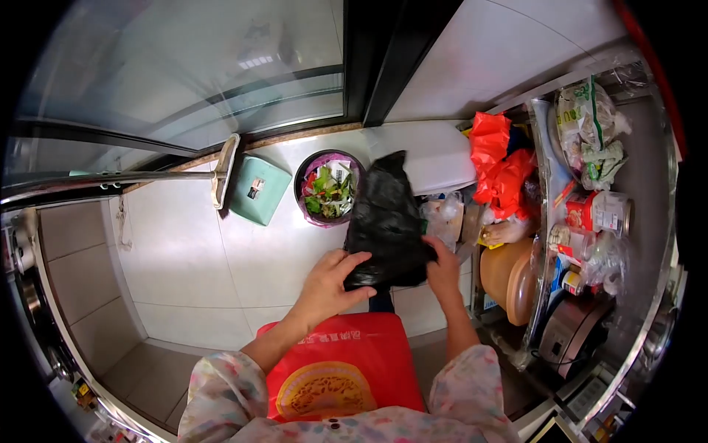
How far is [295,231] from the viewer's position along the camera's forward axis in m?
1.014

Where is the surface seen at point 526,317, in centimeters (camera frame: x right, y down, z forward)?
(69.7, 40.3, 60.4)

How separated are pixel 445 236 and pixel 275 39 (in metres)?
1.023

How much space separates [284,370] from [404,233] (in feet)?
1.331

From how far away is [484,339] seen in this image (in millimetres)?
758

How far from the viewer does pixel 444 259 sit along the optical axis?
0.365 meters

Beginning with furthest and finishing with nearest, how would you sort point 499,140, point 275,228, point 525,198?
point 275,228
point 525,198
point 499,140

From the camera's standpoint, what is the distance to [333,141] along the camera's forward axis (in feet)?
3.080

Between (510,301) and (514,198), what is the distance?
393 millimetres

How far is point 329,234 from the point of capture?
41.22 inches

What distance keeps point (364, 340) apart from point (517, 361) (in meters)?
0.688

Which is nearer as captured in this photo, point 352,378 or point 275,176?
point 352,378

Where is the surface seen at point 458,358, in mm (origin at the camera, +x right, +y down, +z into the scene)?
(181, 236, 280)

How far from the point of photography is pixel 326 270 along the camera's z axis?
0.328 metres

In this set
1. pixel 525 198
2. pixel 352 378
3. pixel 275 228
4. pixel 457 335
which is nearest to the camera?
pixel 457 335

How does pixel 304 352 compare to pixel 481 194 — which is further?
pixel 481 194

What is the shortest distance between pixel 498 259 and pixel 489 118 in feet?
1.815

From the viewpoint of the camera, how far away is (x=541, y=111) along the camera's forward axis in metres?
0.421

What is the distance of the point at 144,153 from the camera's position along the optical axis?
664mm

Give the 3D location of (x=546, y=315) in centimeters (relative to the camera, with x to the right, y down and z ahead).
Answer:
(71.4, 36.6, 51.0)

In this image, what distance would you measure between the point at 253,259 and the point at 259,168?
1.409 ft

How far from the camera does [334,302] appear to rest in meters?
0.302
